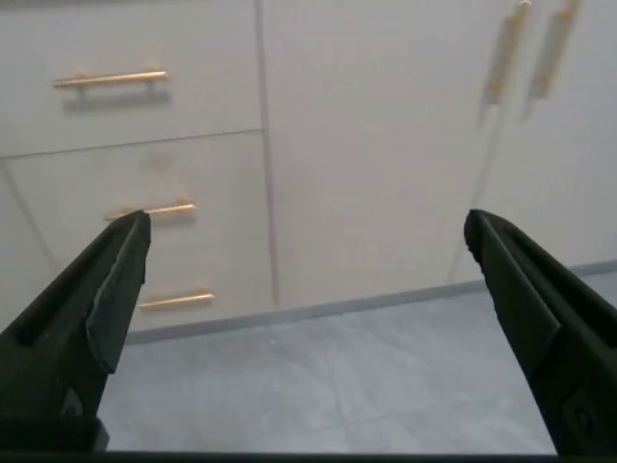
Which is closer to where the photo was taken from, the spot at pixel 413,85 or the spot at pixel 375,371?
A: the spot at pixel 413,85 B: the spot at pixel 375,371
A
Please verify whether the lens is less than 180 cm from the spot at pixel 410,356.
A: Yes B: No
A
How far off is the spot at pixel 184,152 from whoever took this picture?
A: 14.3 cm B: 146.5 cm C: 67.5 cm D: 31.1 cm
C
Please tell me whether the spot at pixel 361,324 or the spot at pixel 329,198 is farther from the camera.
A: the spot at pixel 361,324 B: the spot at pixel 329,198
A
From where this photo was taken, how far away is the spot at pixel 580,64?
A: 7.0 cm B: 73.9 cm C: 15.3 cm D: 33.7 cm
B
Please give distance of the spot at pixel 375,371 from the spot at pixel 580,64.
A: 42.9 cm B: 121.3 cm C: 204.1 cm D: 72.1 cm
D
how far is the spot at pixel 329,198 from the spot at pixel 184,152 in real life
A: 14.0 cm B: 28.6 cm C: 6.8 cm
B
